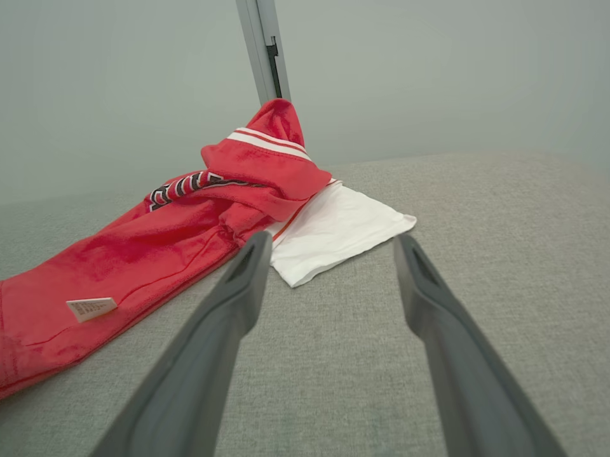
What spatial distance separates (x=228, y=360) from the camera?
7.3 centimetres

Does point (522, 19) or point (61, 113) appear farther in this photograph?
point (61, 113)

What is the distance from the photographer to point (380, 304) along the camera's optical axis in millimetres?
215

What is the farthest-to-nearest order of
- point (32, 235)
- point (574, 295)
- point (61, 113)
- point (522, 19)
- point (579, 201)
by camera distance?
point (61, 113)
point (522, 19)
point (32, 235)
point (579, 201)
point (574, 295)

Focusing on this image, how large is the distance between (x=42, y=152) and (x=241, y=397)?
2.894 ft

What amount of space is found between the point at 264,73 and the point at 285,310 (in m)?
0.549

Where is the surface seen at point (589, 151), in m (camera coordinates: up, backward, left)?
(0.173, -0.617, -0.636)

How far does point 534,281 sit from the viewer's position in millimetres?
209

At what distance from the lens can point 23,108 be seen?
0.716 m

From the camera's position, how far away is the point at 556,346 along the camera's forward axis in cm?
17.1

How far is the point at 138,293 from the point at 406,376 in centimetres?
20.0

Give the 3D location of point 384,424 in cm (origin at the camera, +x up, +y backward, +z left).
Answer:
(-10.3, -15.9, -4.2)

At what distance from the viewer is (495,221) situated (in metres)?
0.268

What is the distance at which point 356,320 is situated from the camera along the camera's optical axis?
208mm

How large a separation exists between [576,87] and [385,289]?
2.181 ft

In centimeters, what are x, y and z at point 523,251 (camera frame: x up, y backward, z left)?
(-1.8, -23.4, -17.7)

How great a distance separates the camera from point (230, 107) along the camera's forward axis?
0.666 metres

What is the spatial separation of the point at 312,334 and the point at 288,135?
217mm

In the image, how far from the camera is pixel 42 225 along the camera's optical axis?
406mm

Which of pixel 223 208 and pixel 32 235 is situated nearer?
pixel 223 208

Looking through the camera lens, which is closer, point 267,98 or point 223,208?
point 223,208

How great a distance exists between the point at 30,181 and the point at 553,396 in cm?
109.3

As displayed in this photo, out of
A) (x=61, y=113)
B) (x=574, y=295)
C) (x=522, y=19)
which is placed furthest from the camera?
(x=61, y=113)
